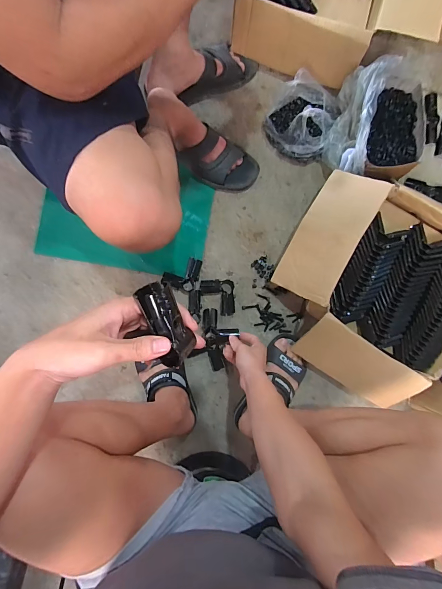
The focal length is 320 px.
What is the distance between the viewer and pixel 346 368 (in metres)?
0.726

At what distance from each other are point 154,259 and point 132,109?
35.7 cm

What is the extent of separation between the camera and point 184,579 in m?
0.333

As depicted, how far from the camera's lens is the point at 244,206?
79.1 centimetres

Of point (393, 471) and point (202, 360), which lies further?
point (202, 360)

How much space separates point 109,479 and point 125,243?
0.996 ft

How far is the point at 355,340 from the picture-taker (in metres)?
0.656

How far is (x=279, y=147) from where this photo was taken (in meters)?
0.782

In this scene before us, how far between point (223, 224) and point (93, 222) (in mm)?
429

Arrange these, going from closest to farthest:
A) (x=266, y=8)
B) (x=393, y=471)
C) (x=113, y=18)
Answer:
(x=113, y=18)
(x=393, y=471)
(x=266, y=8)

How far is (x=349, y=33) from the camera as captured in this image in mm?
690

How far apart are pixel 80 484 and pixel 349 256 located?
1.944 ft

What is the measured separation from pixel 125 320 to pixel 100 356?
4.4 cm

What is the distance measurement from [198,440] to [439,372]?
556 mm

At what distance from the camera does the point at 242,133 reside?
2.608 feet

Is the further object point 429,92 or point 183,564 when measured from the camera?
point 429,92

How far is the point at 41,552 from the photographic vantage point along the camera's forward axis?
0.355m

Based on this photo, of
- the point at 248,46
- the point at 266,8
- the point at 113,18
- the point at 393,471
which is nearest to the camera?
the point at 113,18

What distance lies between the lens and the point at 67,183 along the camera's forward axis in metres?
0.408

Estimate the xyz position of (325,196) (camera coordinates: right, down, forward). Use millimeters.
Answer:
(225, -210, 683)

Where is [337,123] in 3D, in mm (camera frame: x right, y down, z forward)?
(281, -413, 766)

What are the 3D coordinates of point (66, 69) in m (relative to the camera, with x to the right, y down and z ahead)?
(-0.172, -0.251, 0.355)
